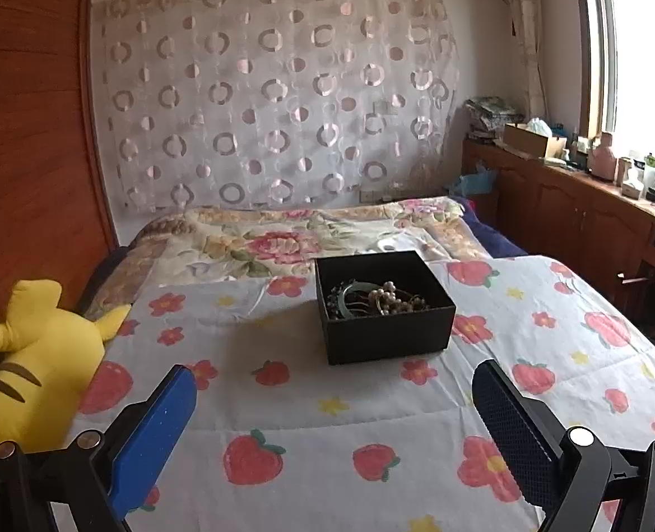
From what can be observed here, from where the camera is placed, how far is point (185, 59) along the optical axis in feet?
5.492

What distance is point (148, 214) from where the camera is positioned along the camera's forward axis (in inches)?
81.47

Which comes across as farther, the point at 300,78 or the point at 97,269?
the point at 300,78

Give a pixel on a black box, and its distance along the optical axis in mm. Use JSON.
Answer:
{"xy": [382, 317], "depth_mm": 311}

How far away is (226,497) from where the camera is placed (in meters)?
0.207

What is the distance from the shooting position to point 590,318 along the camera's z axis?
0.365 meters

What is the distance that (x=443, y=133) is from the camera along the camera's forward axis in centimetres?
211.9

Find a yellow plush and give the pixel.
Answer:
[28,364]

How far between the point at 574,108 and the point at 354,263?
206.1 cm

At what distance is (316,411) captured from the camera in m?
0.284

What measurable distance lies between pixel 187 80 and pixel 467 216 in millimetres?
1743

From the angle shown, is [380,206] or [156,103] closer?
[380,206]

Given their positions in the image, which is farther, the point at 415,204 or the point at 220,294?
the point at 415,204

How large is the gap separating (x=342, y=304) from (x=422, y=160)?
204.9 cm

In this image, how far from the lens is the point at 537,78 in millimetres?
1662

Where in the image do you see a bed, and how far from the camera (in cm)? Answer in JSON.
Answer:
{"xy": [336, 476], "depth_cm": 22.5}

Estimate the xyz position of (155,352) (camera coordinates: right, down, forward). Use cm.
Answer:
(-19.7, 9.9, 35.1)

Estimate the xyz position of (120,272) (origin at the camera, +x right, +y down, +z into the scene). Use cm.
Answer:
(-68.3, 1.9, 99.0)

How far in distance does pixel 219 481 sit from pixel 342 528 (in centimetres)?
9.9

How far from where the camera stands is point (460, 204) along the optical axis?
1460 millimetres
